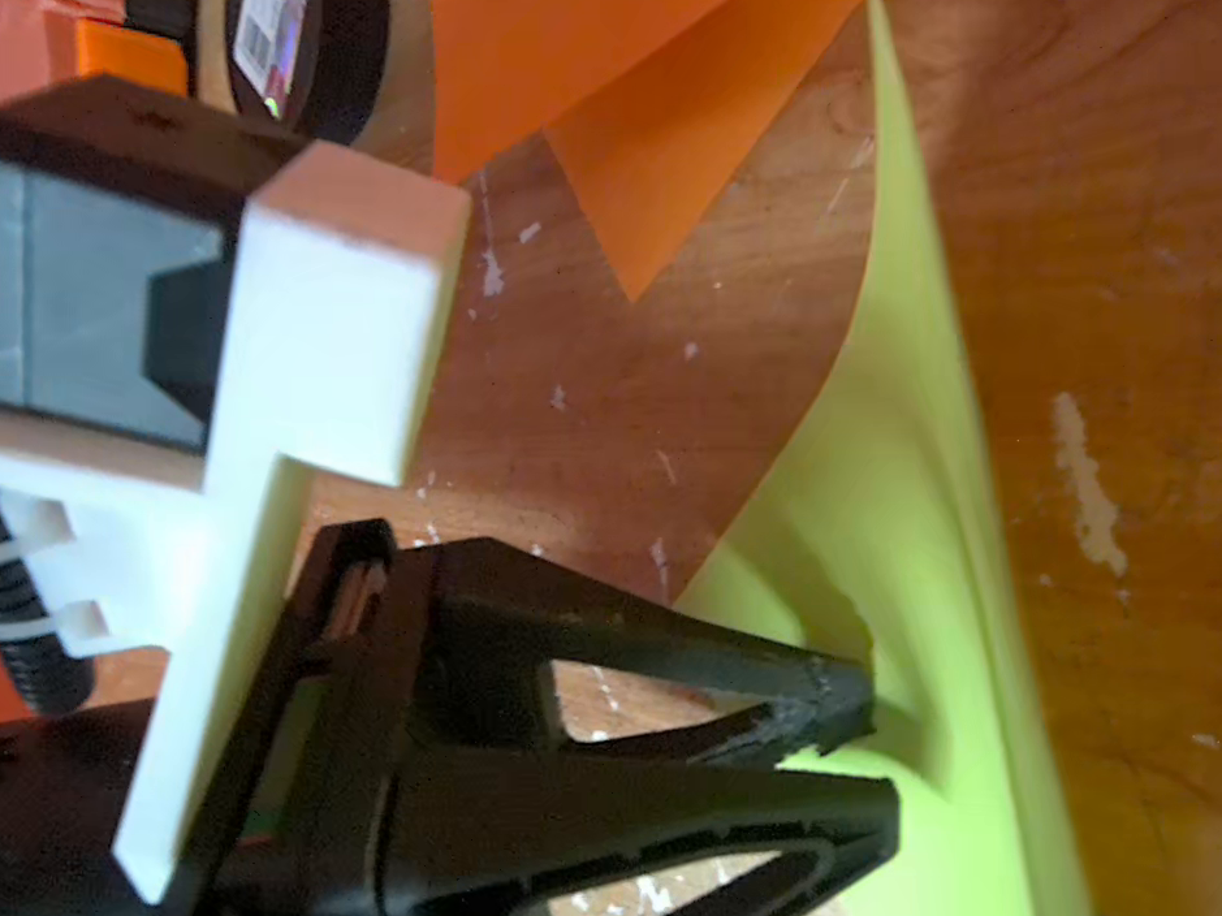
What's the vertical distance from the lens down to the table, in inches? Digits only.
5.6
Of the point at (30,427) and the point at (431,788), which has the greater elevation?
point at (30,427)
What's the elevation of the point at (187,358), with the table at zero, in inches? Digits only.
4.4
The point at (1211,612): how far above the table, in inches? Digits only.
0.0
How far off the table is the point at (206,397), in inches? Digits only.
4.3
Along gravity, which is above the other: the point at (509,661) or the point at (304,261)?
point at (304,261)
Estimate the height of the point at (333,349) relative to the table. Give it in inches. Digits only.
4.0
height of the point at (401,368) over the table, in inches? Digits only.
3.7
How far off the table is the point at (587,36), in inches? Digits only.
0.0
